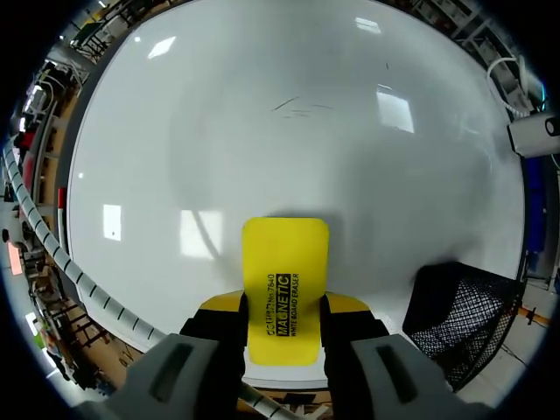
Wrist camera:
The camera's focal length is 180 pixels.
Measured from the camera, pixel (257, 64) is 5.0 in away.
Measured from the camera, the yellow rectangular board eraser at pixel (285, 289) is 3.7 in away.
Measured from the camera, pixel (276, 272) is 3.7 in away.
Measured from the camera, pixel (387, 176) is 5.0 in away.
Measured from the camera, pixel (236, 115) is 5.0 in away.
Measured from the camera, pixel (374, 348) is 1.9 in away.
